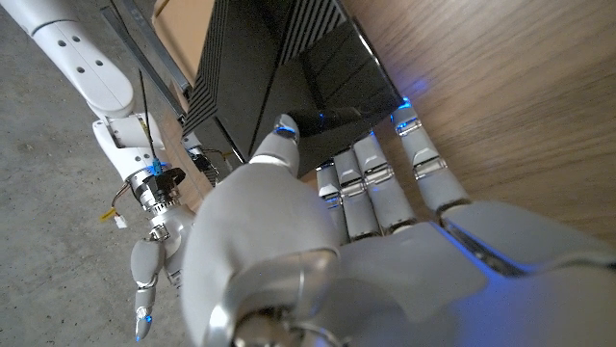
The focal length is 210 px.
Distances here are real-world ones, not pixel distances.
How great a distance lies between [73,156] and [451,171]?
3.071 feet

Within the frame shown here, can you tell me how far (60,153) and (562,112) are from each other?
39.36 inches

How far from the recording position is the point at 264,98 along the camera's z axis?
0.505 feet

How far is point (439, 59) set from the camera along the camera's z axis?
153 millimetres

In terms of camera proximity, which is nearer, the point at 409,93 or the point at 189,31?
the point at 409,93

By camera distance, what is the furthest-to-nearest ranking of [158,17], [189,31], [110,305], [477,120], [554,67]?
[110,305]
[158,17]
[189,31]
[477,120]
[554,67]

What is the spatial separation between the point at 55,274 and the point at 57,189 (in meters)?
0.210

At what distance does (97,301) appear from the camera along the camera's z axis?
0.592 m

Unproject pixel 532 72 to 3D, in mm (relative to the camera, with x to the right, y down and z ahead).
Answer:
(134, -61, 128)

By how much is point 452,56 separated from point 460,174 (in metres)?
0.083

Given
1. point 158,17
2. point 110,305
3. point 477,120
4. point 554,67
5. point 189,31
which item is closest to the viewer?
point 554,67

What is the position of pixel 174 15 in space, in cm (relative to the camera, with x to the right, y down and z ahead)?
(-16.2, -18.6, 25.6)

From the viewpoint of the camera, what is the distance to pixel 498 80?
0.139 meters

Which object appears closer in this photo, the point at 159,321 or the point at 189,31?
the point at 189,31

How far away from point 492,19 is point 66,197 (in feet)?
3.071

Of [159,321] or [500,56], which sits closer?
[500,56]

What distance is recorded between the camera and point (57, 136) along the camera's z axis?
2.038 feet

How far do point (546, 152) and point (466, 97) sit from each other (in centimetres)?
5.8

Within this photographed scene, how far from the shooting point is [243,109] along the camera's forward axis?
17.1 cm

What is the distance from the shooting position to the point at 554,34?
4.63 inches

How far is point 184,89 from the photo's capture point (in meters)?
0.249

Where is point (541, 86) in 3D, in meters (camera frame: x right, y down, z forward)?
(0.140, -0.054, 0.128)

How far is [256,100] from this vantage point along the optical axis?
15.9cm
